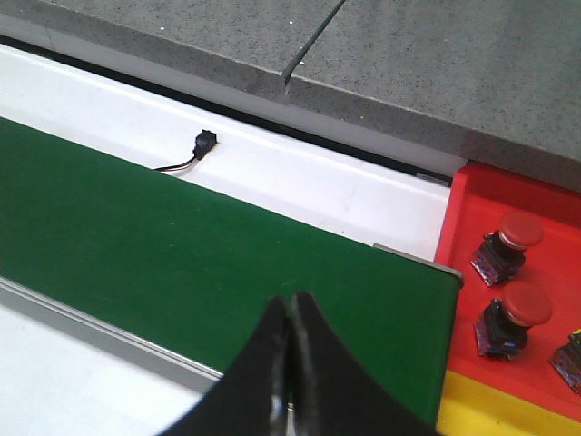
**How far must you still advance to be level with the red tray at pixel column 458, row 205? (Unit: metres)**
It's 0.345 metres.

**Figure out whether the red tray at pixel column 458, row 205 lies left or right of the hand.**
It's right for the red tray at pixel column 458, row 205.

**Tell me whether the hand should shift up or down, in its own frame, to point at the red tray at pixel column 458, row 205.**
It's down in the gripper's frame.

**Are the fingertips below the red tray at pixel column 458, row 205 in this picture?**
Yes.

